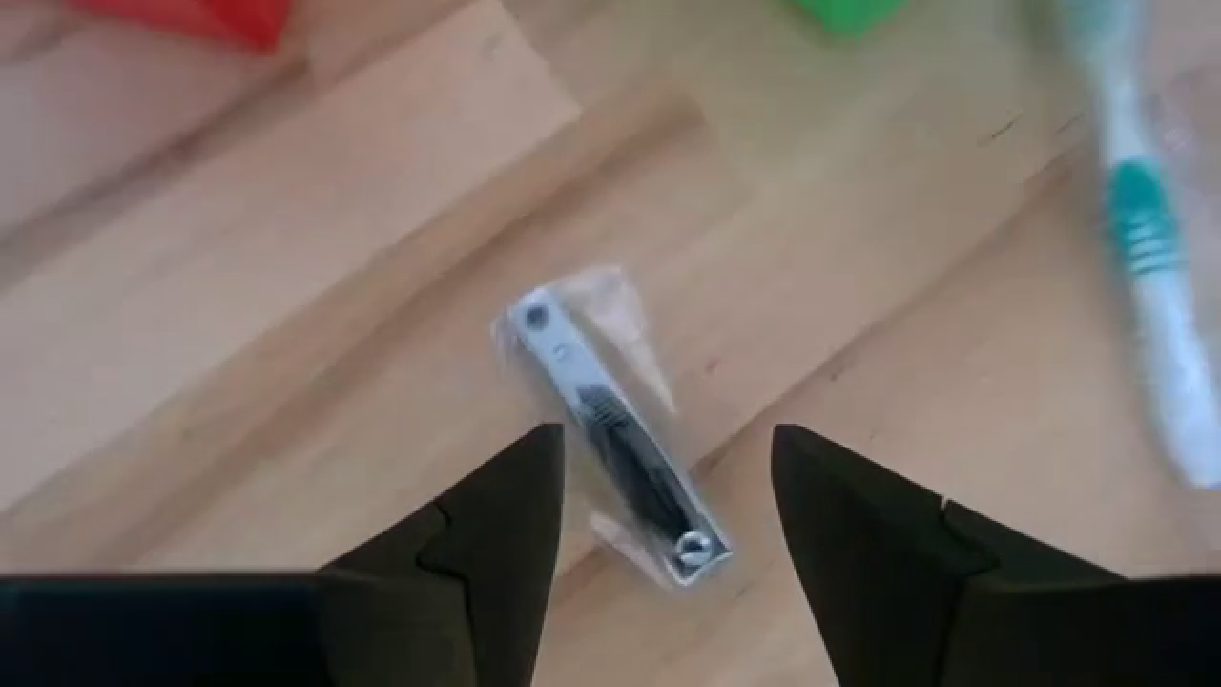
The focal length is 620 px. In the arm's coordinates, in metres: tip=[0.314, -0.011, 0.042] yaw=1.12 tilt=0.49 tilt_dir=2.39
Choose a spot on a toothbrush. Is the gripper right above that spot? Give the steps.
Toothbrush: at (1103, 31)
Going straight down, the gripper lands at: (630, 448)
Error right in the picture ≈ 0.147 m
Error up in the picture ≈ 0.123 m
Picture right, in the arm's axes = (cos(yaw), sin(yaw)) = (cos(1.12), sin(1.12)) = (0.436, 0.900)
Picture up, in the arm's axes = (-sin(yaw), cos(yaw)) = (-0.900, 0.436)
Move = error right * picture right + error up * picture up = 0.147 * (0.436, 0.900) + 0.123 * (-0.900, 0.436) = (-0.047, 0.186) m
Goal = tip + move = (0.314, -0.011) + (-0.047, 0.186) = (0.267, 0.175) m
Length of the move = sqrt((-0.047)^2 + 0.186^2) = 0.192 m
Lined up (within 0.02 m)? 0.192 >= 0.02, so no
